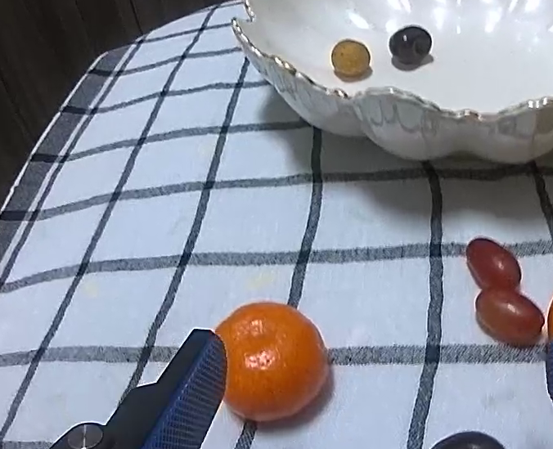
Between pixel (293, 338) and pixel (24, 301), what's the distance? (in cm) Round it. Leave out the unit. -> 17
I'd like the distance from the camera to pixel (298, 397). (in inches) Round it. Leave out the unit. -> 7
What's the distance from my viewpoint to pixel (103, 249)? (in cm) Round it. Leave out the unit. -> 26
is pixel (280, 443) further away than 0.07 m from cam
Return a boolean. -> true
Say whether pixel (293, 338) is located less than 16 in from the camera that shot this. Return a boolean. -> true
